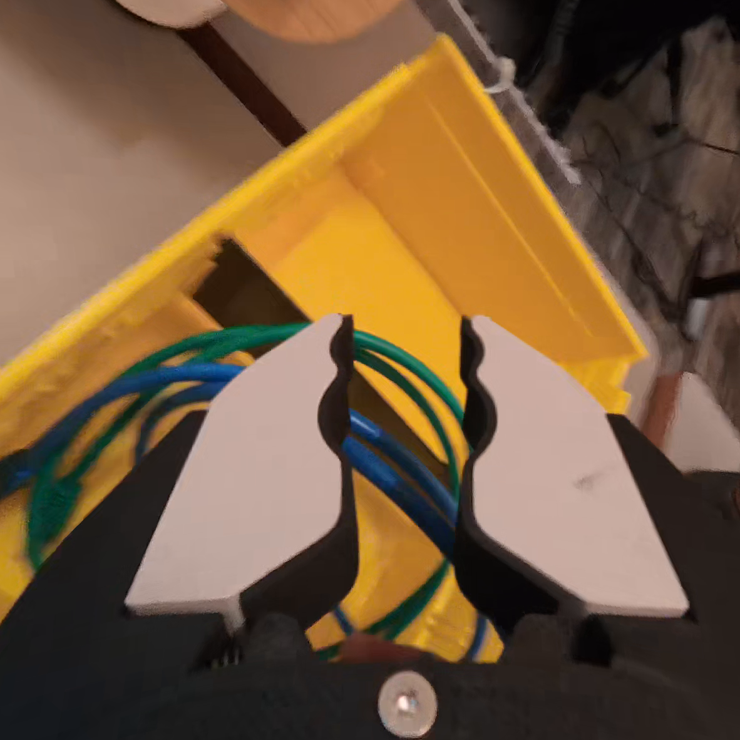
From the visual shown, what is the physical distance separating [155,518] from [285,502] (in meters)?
0.02

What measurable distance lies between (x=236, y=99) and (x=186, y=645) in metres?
0.29

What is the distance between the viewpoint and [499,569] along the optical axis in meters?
0.07

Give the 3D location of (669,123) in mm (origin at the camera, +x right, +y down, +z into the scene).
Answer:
(1276, -1033, 2005)

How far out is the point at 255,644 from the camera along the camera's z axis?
0.06 m

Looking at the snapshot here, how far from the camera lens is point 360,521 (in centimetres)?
29.0

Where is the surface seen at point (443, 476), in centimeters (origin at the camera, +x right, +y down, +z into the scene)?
(3.6, 5.0, 23.3)

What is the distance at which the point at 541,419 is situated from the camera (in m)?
0.09

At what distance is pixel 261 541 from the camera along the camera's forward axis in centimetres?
7.2

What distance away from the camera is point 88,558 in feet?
0.24

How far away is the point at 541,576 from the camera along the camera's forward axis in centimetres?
6.5

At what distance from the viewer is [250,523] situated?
7.5 centimetres

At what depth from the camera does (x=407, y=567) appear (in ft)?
0.96

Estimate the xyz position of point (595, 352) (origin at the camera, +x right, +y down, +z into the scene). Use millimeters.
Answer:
(143, -10, 306)

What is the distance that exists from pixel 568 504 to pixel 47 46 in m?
0.29
